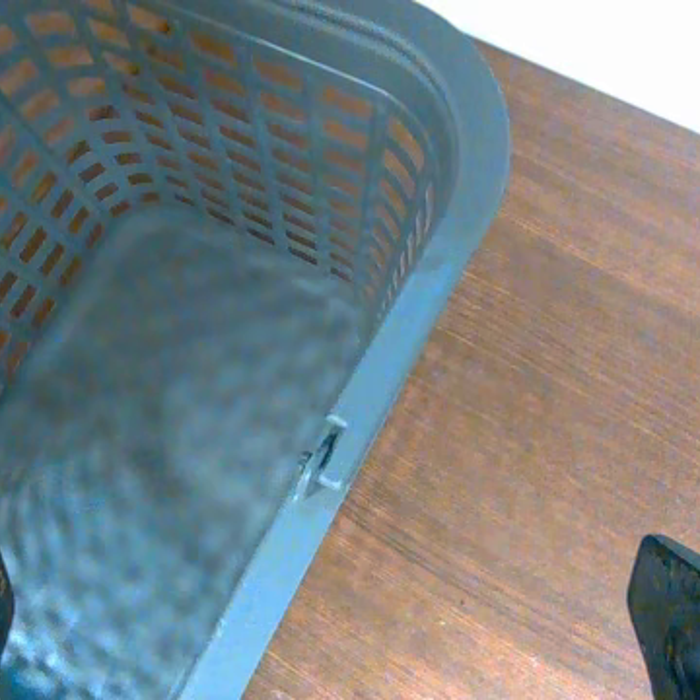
Robot, how far forward along the gripper's pointing direction is the grey basket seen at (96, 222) from your fingertips? Measure in inches. Answer in a sentence.
=> The forward distance from the fingertips along the approach axis to the grey basket is 15.9 inches.
what sideways move puts the gripper in line with the grey basket? Measure in inches. Answer in a sentence.
=> The left/right gap between the gripper fingers and the grey basket measures 6.9 inches to the left.
